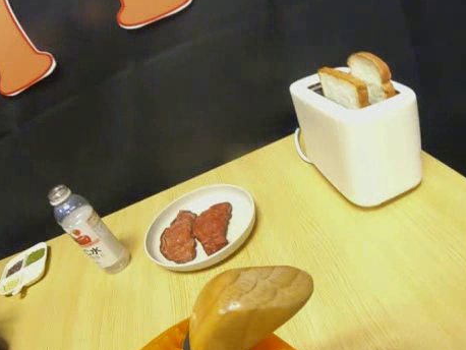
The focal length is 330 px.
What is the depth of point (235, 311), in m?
0.089
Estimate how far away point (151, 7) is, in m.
0.569
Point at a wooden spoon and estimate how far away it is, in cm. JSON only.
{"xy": [251, 298], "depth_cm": 9.1}
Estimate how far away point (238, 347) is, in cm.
9.5
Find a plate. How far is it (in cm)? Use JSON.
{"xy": [224, 191], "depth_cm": 59.1}
